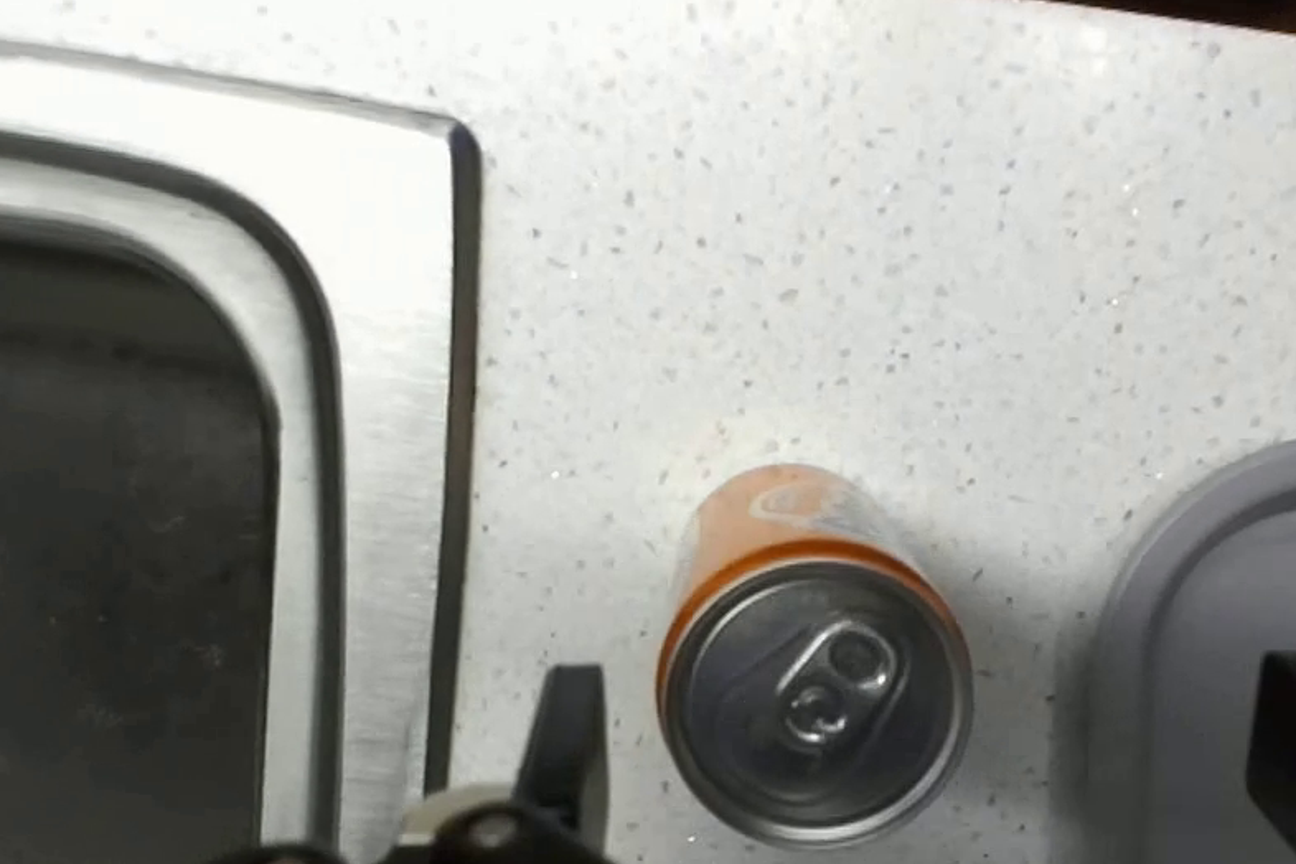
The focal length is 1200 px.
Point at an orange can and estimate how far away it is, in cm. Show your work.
Location: (813, 663)
Endpoints: (669, 628), (972, 693)
Size in the image = sqrt((972 - 669)^2 + (693 - 628)^2) = 310 px
Actual size ≈ 5.3 cm
Distance = focal length * actual size / size in the image = 1200 * 5.3 / 310 = 20.5 cm
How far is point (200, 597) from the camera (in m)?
0.440
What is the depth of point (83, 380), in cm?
41.9
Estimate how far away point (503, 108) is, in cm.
28.4
